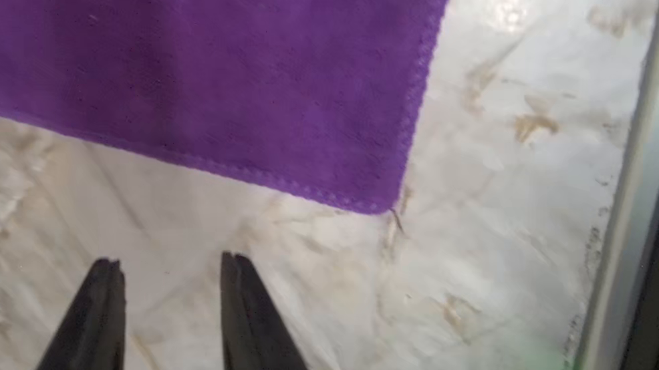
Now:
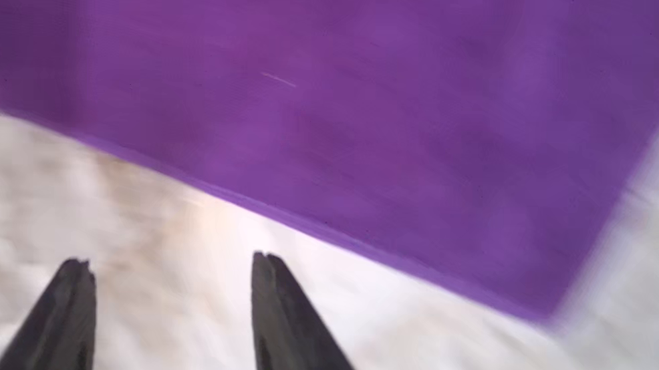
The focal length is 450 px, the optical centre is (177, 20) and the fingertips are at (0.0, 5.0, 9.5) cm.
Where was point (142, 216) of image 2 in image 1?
[4, 189]
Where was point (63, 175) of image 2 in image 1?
out of view
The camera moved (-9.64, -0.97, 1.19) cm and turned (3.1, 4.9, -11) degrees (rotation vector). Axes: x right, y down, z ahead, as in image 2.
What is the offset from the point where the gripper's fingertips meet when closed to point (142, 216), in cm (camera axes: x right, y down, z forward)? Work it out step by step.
Match in image 1: (4, 189)
Lens distortion: small
With the camera's turn undone = (4, 189) rotated by (-3.1, -4.9, 11) degrees = (-80, 182)
Shift in x = -80 − 142 = -222 px
Pixels from centre = -80 − 177 = -257 px
Depth = (focal length × move right − pixels from centre × move ahead) / shift = (450 × (-9.64) − (-257) × 1.19) / (-222) = (-4338 − (-305.83)) / (-222) = -4032.17 / (-222) = 18.2 cm
Right of the camera ≈ -1.4 cm
Down from the camera ≈ 7.4 cm
From the fingertips = (right, down, depth) − fingertips = (-1.4, 7.4, 18.2) − (0.0, 5.0, 9.5) = (-1.4, 2.4, 8.7) cm
If I closed now, would that point be between the fingertips? no
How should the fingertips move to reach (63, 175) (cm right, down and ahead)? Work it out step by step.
Match in image 1: out of view, so can't triangulate
Depth ≈ 19.2 cm
Right of the camera ≈ -4.9 cm
Down from the camera ≈ 6.2 cm
From the fingertips = (right, down, depth) − fingertips = (-4.9, 6.2, 19.2) − (0.0, 5.0, 9.5) = (-4.9, 1.2, 9.7) cm
If I closed now, would that point be between the fingertips? no
